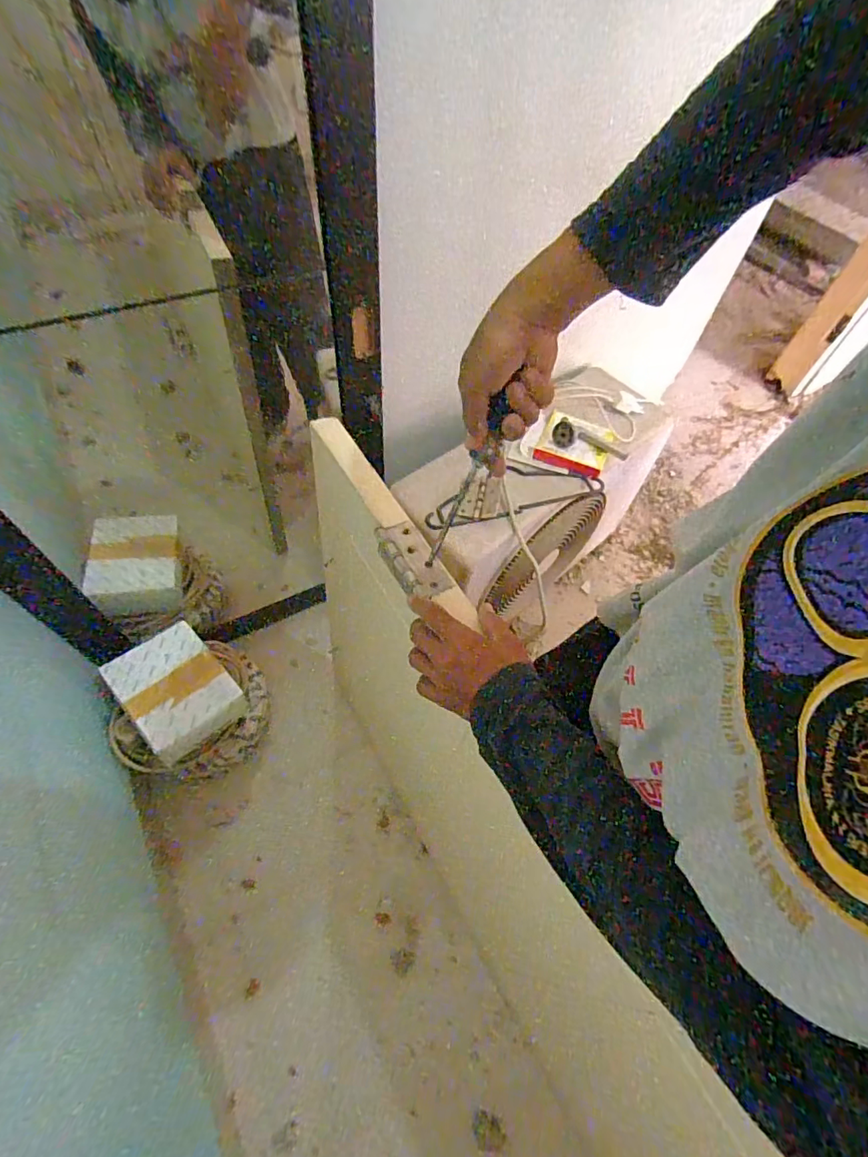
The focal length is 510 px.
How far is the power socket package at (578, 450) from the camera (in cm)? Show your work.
Edges: (540, 434), (608, 459)
Real size ≈ 14.9 cm
Size in pixels = √((608 − 540)² + (459 − 434)²) = 72 px
Depth = focal length × real size / size in pixels = 510 × 14.9 / 72 = 105.5 cm
